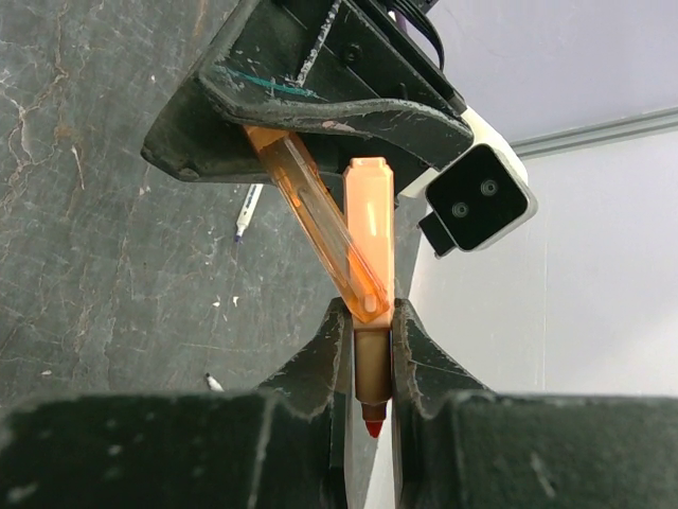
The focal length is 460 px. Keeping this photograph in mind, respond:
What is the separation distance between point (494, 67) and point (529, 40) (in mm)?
75

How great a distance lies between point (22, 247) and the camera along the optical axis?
0.34m

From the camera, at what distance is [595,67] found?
0.74 metres

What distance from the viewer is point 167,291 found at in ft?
1.41

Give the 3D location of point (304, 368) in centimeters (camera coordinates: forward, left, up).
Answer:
(9.0, 0.6, -2.2)

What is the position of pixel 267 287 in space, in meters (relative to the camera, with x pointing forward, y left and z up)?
(0.534, 0.080, -0.038)

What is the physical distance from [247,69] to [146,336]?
1.124ft

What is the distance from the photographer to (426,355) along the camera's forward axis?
0.314ft

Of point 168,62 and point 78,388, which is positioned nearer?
point 78,388

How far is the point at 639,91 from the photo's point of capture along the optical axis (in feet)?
2.47

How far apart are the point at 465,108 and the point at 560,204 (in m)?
0.70

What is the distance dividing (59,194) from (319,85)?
0.30m

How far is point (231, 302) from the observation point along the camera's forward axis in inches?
19.26

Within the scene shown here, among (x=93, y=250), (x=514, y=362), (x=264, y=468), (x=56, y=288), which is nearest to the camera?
(x=264, y=468)

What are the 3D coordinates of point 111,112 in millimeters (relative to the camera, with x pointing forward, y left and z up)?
(405, 191, 120)

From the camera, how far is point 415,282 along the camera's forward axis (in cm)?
86.5

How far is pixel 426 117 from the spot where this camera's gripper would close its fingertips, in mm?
72

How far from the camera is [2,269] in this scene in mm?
329

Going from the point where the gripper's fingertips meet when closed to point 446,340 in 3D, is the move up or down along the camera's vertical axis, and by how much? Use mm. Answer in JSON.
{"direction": "down", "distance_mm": 130}

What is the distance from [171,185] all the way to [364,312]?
0.37m

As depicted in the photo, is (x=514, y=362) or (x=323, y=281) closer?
(x=323, y=281)

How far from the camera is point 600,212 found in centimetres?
75.1

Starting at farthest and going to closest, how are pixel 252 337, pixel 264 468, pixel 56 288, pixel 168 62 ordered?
pixel 252 337 > pixel 168 62 > pixel 56 288 > pixel 264 468

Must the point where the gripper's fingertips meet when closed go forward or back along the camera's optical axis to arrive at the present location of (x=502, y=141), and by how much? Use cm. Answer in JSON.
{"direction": "forward", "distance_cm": 7.2}

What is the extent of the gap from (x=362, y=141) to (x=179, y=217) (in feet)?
0.99

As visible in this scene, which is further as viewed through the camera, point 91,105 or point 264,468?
point 91,105

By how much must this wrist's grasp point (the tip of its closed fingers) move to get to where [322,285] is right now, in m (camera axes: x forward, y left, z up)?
(0.471, 0.033, -0.025)
